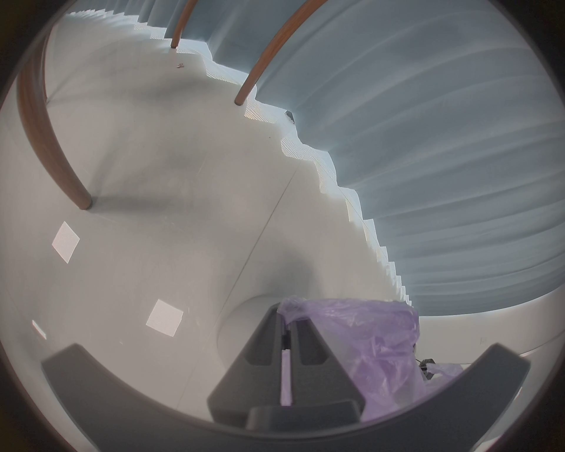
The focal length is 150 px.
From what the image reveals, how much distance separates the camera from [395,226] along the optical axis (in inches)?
23.35

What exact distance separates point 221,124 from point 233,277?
34.6 centimetres

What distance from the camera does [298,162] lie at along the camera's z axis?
17.62 inches

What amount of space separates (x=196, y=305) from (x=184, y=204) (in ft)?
0.567

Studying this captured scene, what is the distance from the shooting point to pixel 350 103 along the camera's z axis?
300mm

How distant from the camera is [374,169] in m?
0.410

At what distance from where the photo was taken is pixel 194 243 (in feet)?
0.781

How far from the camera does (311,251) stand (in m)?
0.403

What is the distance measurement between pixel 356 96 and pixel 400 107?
15.7 centimetres

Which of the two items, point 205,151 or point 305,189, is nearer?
point 205,151

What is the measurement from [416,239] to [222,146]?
844 mm

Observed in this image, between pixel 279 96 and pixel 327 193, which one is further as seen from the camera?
pixel 327 193

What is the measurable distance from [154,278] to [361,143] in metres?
0.609

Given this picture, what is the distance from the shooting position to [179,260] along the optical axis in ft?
0.714

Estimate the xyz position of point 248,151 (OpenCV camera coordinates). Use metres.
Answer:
(-0.082, -0.182, 0.342)

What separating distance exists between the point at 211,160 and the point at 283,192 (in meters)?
0.187

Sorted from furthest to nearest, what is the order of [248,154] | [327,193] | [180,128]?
[327,193], [248,154], [180,128]

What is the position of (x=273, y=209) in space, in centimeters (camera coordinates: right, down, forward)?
(-2.0, -3.9, 35.3)

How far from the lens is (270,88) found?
1.071ft

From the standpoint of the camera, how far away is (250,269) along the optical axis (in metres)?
0.291

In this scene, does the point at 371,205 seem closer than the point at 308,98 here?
No

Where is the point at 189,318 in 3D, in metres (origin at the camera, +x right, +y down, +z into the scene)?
(-0.154, 0.152, 0.206)

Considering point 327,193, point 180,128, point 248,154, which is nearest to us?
point 180,128
